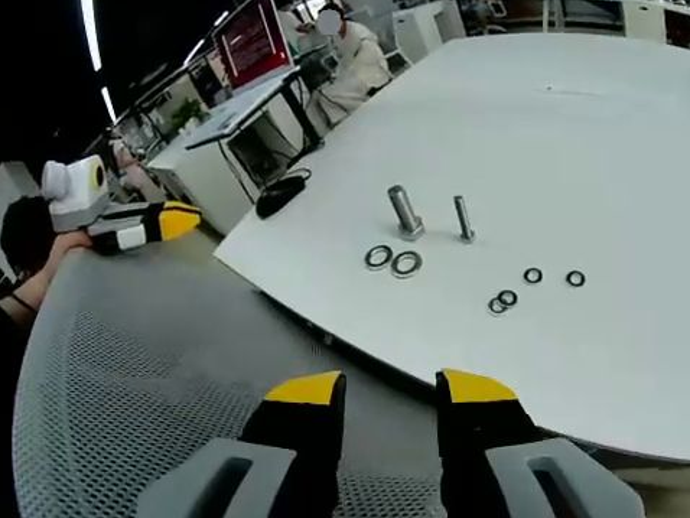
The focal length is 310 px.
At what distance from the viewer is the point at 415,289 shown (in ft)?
1.024

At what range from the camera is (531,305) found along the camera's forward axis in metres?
0.236

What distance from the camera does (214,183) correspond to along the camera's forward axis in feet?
6.979

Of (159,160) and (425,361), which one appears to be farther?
(159,160)

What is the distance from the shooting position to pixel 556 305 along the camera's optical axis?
0.223m

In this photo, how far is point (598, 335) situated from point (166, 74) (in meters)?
5.763

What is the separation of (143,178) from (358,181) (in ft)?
14.436

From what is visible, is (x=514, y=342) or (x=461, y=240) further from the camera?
(x=461, y=240)

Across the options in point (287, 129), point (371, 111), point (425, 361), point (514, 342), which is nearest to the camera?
point (514, 342)

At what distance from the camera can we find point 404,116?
60.4 centimetres

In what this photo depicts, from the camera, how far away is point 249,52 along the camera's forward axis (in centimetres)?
69.0

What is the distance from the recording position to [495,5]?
9.913ft

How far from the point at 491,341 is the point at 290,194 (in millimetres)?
445

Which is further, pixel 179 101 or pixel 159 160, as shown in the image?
pixel 179 101

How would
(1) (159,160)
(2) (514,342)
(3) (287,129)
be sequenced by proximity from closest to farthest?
(2) (514,342)
(3) (287,129)
(1) (159,160)

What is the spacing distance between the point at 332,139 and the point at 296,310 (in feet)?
1.519

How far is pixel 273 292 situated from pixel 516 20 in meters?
5.332

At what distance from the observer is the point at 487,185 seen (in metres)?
0.358

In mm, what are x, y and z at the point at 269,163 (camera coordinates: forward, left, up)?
(2541, 681, 827)

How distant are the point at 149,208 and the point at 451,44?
118.9 centimetres

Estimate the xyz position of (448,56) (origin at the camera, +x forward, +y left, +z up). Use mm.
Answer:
(807, -329, 671)

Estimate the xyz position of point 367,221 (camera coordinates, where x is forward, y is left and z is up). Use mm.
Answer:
(419, -31, 52)

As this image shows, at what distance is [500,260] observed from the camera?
0.282 m
